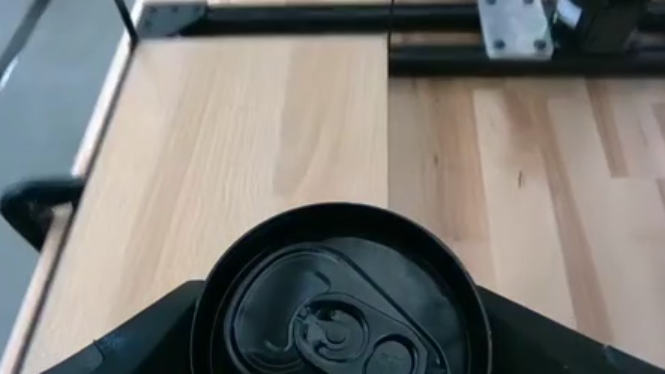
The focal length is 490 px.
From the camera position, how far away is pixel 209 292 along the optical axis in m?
0.092

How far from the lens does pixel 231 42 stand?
15.18 inches

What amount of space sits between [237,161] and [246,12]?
0.612ft

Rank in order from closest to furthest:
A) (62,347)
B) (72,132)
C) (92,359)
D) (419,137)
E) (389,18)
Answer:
(92,359)
(62,347)
(419,137)
(389,18)
(72,132)

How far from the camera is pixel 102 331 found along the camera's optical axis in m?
0.254

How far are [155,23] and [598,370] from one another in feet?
1.465

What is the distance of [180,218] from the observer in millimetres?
295

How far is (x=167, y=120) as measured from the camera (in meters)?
0.341

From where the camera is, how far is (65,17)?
185.0 cm

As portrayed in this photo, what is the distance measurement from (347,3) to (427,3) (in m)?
0.069

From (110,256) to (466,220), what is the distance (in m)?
0.235

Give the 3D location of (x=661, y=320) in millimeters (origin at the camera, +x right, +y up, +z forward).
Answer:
(197, -81, 303)

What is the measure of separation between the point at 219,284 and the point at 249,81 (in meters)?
0.286

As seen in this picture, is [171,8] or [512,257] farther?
[171,8]

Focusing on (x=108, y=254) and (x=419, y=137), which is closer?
(x=108, y=254)

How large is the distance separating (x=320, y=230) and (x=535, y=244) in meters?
0.271

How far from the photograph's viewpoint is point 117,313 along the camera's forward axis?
26.1cm

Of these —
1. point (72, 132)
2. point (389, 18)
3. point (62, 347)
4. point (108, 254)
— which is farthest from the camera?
point (72, 132)

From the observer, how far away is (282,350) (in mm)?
87

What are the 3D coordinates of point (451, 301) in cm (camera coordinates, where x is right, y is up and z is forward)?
(2.2, -2.2, 9.3)

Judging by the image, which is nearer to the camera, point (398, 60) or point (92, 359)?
point (92, 359)

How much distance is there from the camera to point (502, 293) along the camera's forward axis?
314 mm

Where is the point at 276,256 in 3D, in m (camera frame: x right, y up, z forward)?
(-0.011, -0.014, 0.097)
